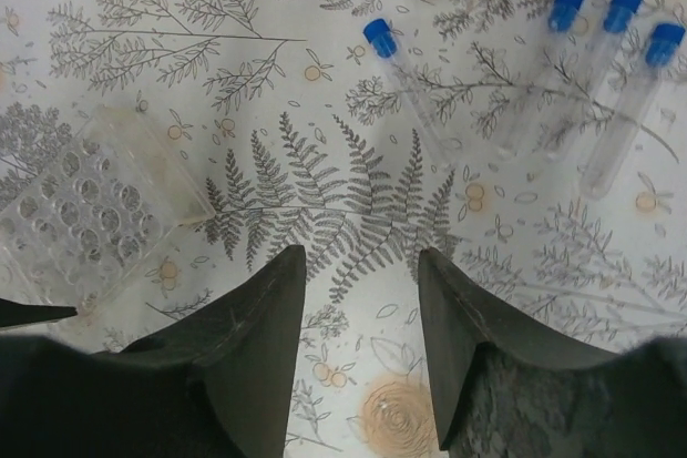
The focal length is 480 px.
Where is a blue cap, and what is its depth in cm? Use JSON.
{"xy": [377, 31], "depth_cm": 23.9}
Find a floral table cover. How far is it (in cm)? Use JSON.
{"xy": [37, 36], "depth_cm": 29.6}
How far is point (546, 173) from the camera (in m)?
0.233
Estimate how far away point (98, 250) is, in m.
0.287
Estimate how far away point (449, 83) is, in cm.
24.2
